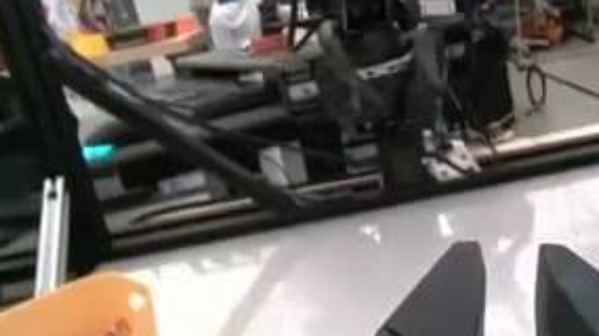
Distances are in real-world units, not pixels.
What is the distance between the spot at pixel 396,225 and the spot at pixel 116,87, measured point to point?
About 0.338 metres, straight-line.

I want to know how far the spot at pixel 385,85 is from the spot at pixel 80,303.
Estimated: 0.330 metres.

What depth does the camera see the spot at pixel 585,274 at?
It's about 0.082 metres away.

From the camera's point of view, which is nearer: the spot at pixel 116,87 or the spot at pixel 503,297?
The spot at pixel 503,297 is nearer the lens.

how far between the spot at pixel 585,274 and the spot at pixel 503,297
~0.496 metres

How much farther from the camera is the spot at pixel 555,11 than the spot at pixel 385,85?
By about 3.863 metres.

